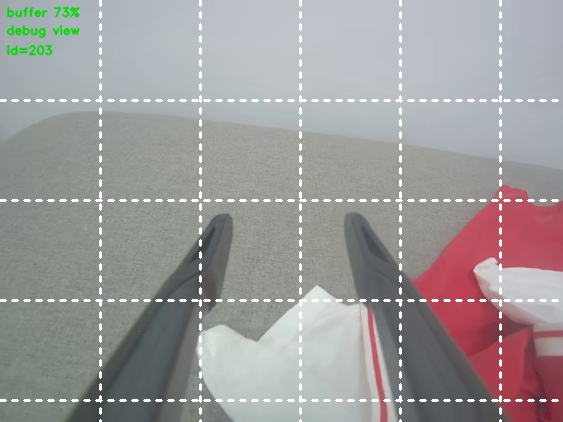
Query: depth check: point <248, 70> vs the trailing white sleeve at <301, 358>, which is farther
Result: Point <248, 70>.
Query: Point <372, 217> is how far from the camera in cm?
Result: ~29.7 centimeters.
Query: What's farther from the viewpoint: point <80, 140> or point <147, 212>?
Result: Point <80, 140>.
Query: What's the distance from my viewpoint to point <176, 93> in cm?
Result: ~58.5 centimeters.
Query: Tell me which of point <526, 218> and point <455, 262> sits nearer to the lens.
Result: Point <455, 262>.
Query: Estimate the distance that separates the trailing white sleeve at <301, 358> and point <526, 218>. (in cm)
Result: ~29.2 centimeters.
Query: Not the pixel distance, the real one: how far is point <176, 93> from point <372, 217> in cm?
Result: ~48.7 centimeters.
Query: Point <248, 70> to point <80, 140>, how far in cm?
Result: ~31.8 centimeters.
